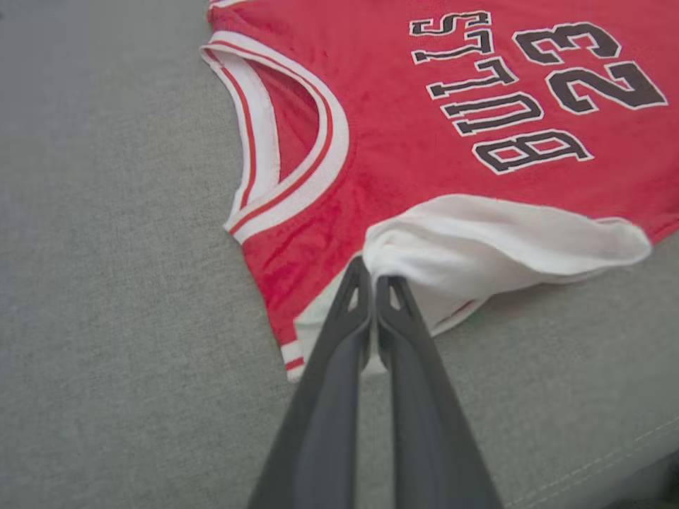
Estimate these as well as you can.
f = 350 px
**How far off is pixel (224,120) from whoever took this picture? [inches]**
About 8.8 inches

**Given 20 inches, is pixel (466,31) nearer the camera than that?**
Yes

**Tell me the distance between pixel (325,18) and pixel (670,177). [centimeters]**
About 26.7 centimeters

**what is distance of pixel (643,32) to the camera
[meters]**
About 0.248 meters

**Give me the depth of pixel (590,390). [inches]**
About 6.4 inches

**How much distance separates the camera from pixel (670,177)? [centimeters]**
About 19.7 centimeters

